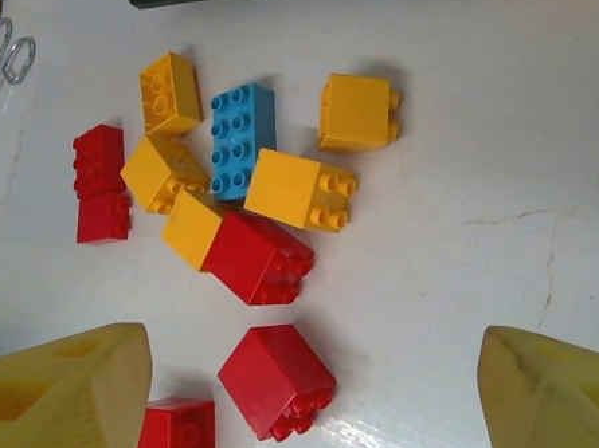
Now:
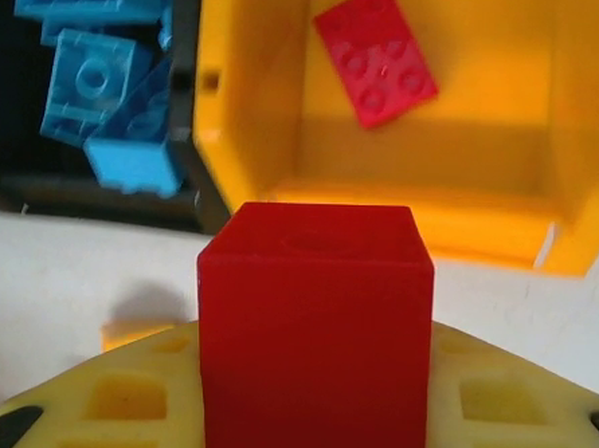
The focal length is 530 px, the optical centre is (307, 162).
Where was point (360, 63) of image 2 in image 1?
out of view
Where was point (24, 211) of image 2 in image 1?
out of view
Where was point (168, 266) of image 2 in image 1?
[390, 46]
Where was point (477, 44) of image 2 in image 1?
out of view
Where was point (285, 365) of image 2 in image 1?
moved
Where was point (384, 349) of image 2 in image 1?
on the gripper
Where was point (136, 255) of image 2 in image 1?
[362, 41]
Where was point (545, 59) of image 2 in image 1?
out of view
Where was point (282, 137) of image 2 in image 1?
out of view
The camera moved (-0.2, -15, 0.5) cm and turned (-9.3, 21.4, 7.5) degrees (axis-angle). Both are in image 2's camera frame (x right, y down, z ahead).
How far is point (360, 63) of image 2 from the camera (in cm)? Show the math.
Same point in image 1: out of view, so can't triangulate
Estimated depth: about 20.0 cm
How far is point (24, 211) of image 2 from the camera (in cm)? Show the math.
Same point in image 1: out of view, so can't triangulate
Estimated depth: about 22.9 cm
